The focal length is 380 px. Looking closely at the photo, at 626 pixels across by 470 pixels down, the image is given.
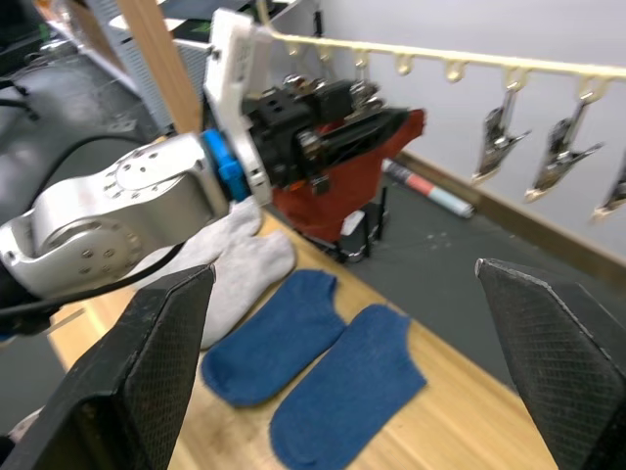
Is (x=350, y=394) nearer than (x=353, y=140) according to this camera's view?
No

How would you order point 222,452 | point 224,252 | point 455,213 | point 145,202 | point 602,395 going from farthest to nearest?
point 455,213, point 224,252, point 222,452, point 145,202, point 602,395

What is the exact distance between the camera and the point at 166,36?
47.2 cm

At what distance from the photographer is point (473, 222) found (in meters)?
1.210

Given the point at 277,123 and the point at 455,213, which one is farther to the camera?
the point at 455,213

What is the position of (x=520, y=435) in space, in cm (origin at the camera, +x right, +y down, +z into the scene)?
(17.0, 16.5, 31.2)

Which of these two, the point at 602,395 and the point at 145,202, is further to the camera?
the point at 145,202

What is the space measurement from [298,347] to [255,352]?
0.141 ft

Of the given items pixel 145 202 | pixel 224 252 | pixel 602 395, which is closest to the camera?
pixel 602 395

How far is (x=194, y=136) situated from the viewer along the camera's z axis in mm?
235

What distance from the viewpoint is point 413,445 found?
316 mm

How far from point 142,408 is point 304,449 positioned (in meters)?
0.297

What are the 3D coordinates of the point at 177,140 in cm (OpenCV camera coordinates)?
(-8.4, -5.7, 23.4)

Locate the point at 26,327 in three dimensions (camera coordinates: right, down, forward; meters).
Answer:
(-0.162, 0.053, 0.213)

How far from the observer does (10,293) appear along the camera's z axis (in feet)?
0.668

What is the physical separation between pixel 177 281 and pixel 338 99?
0.739ft

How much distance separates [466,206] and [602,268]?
1.287 feet

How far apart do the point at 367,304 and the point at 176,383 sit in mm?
341

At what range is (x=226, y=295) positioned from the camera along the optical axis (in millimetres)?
426

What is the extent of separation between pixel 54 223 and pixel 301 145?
0.471ft

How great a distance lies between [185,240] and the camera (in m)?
0.248

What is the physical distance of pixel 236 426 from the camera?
1.126 ft

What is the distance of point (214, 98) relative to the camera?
0.726 ft
